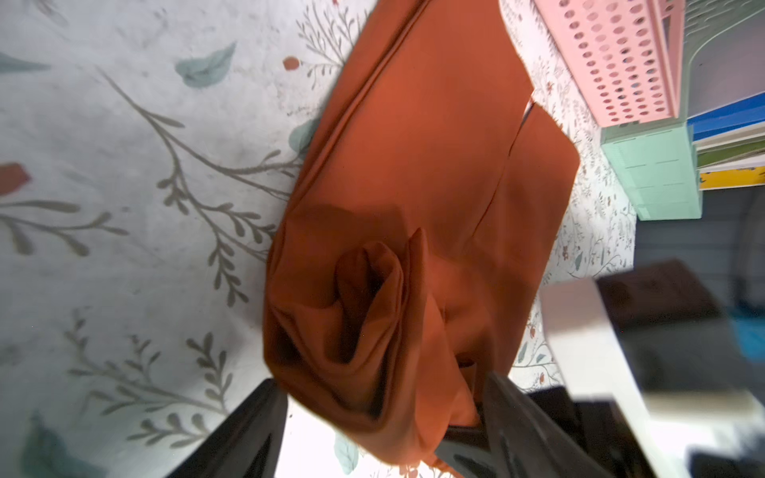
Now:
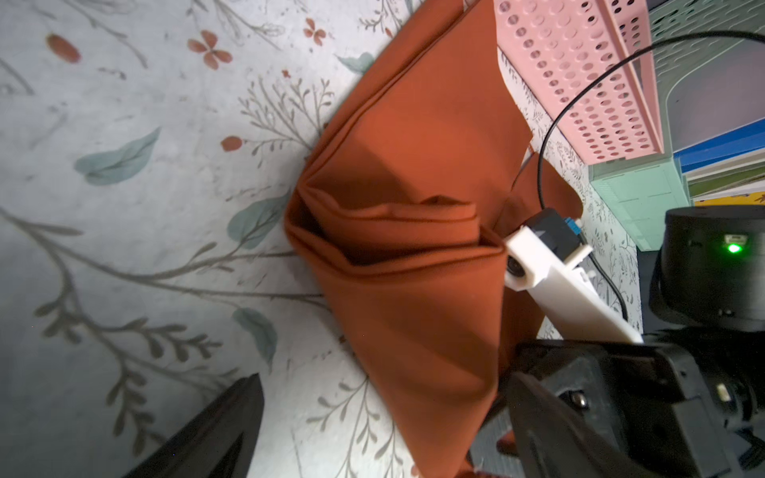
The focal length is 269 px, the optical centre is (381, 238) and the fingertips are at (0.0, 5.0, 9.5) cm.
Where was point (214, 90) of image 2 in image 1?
[277, 11]
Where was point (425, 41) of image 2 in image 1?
out of view
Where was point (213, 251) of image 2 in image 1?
[278, 157]
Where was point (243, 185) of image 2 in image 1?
[300, 103]
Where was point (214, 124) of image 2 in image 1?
[277, 43]
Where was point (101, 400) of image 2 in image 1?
[205, 260]
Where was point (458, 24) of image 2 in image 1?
out of view
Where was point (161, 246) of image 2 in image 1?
[240, 147]
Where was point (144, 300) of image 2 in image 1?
[230, 189]
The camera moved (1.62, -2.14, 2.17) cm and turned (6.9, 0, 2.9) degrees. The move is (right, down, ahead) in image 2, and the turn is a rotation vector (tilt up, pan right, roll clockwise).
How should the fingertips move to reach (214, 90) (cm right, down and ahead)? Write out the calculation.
Match in image 1: (277, 11)
Lens distortion: small
With the camera's turn undone = (277, 11) rotated by (-6.9, 0, -2.9) degrees = (276, 66)
Shift in x = 276 - 214 = 62 px
Pixels from centre = 276 - 381 = -105 px
Depth = (focal length * move right - pixels from centre * move ahead) / shift = (269 * 1.62 - (-105) * 2.17) / 62 = (435.78 - (-227.85)) / 62 = 663.63 / 62 = 10.7 cm
Right of the camera ~ -6.7 cm
Down from the camera ~ -5.5 cm
From the fingertips = (right, down, depth) - fingertips = (-6.7, -5.5, 10.7) - (0.0, 5.0, 9.5) = (-6.7, -10.5, 1.2) cm
Between the fingers? no
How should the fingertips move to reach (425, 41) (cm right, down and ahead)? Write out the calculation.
Match in image 1: out of view, so can't triangulate
Depth by eye ~ 18.8 cm
Right of the camera ~ 3.1 cm
Down from the camera ~ -12.9 cm
From the fingertips = (right, down, depth) - fingertips = (3.1, -12.9, 18.8) - (0.0, 5.0, 9.5) = (3.1, -17.9, 9.3) cm
Between the fingers? no
